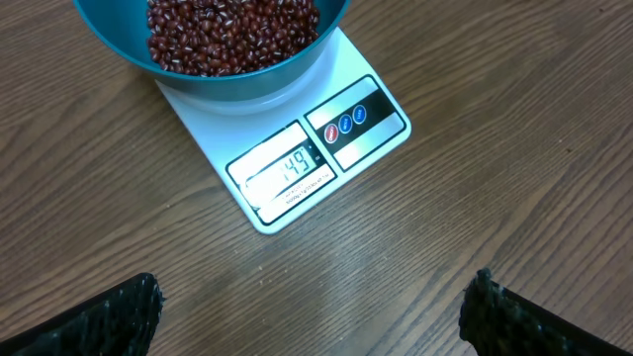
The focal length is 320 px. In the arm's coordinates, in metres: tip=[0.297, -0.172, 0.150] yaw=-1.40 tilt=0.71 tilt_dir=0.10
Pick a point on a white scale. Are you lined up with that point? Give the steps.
White scale: at (289, 142)
Where the gripper would land, going straight down: (302, 274)
Offset right in the picture ~ -0.013 m
Offset up in the picture ~ 0.099 m
Picture right, in the arm's axes = (cos(yaw), sin(yaw)) = (cos(-1.40), sin(-1.40)) = (0.170, -0.985)
Picture up, in the arm's axes = (-sin(yaw), cos(yaw)) = (0.985, 0.170)
Move = offset right * picture right + offset up * picture up = -0.013 * (0.170, -0.985) + 0.099 * (0.985, 0.170) = (0.095, 0.030) m
Goal = tip + move = (0.297, -0.172) + (0.095, 0.030) = (0.392, -0.142) m
Distance to move = sqrt(0.095**2 + 0.030**2) = 0.100 m
Lined up (within 0.02 m)? 0.100 >= 0.02, so no
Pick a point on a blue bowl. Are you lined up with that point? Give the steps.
Blue bowl: at (115, 18)
Where the gripper would land, going straight down: (302, 274)
Offset right in the picture ~ -0.126 m
Offset up in the picture ~ 0.159 m
Picture right, in the arm's axes = (cos(yaw), sin(yaw)) = (cos(-1.40), sin(-1.40)) = (0.170, -0.985)
Picture up, in the arm's axes = (-sin(yaw), cos(yaw)) = (0.985, 0.170)
Move = offset right * picture right + offset up * picture up = -0.126 * (0.170, -0.985) + 0.159 * (0.985, 0.170) = (0.135, 0.151) m
Goal = tip + move = (0.297, -0.172) + (0.135, 0.151) = (0.432, -0.021) m
Distance to move = sqrt(0.135**2 + 0.151**2) = 0.203 m
Lined up (within 0.02 m)? 0.203 >= 0.02, so no
